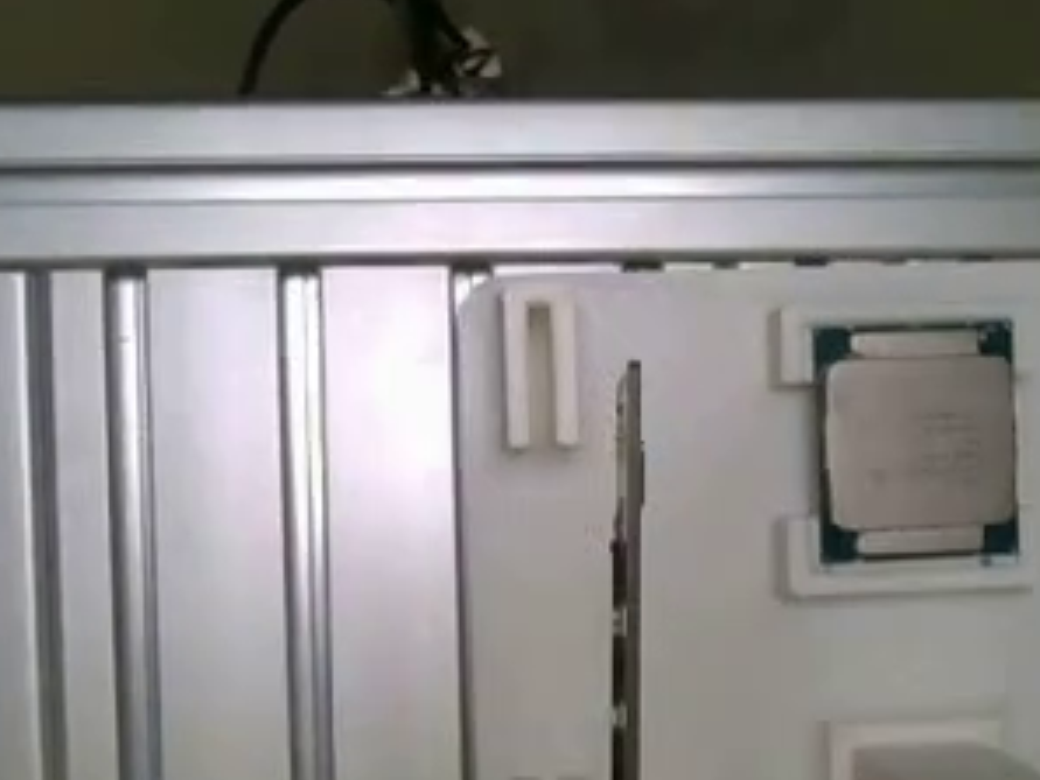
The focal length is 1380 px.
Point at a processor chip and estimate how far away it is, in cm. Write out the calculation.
Location: (922, 421)
Edge pixels: (912, 325), (921, 556)
Apparent span = sqrt((921 - 912)**2 + (556 - 325)**2) = 231 px
Actual span ~ 5.1 cm
Distance = focal length * actual span / apparent span = 1380 * 5.1 / 231 = 30.5 cm
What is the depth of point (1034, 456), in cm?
31.9
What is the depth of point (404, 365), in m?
0.319
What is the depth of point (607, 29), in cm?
117.0
